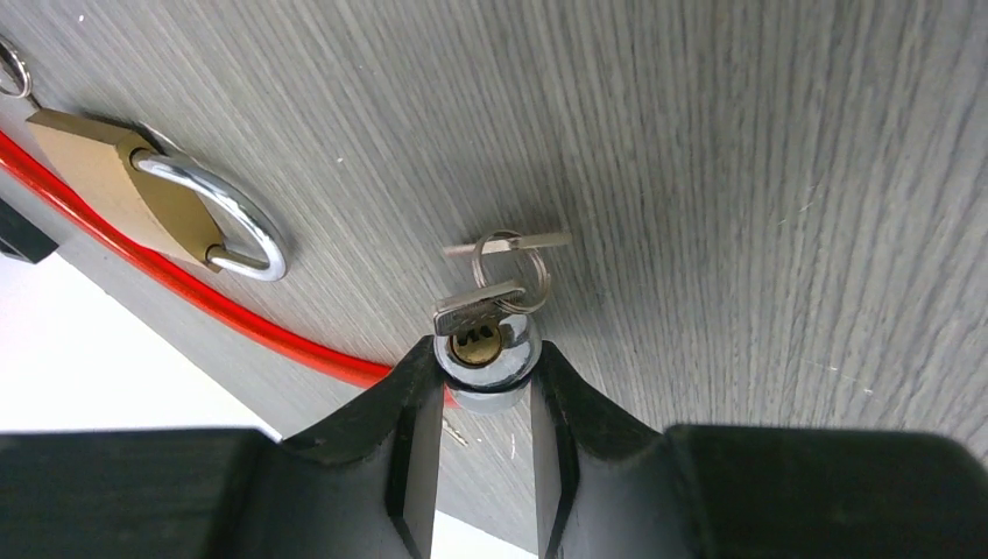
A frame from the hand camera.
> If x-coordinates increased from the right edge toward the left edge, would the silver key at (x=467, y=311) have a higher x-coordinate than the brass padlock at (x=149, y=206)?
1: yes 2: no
2
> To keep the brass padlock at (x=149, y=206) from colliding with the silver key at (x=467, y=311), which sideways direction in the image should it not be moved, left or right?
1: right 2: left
1
